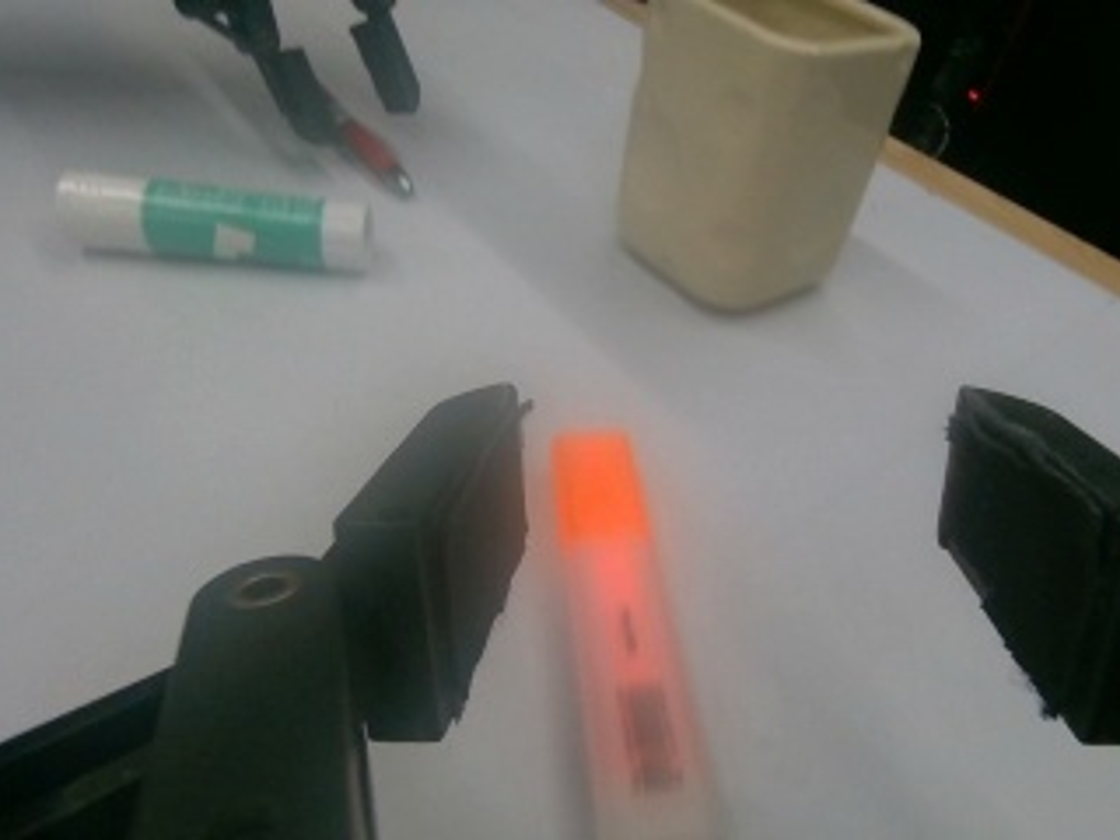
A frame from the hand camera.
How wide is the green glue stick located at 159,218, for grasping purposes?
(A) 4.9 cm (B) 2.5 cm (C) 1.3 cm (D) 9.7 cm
B
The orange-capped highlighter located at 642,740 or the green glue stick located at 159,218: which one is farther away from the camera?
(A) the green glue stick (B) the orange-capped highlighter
A
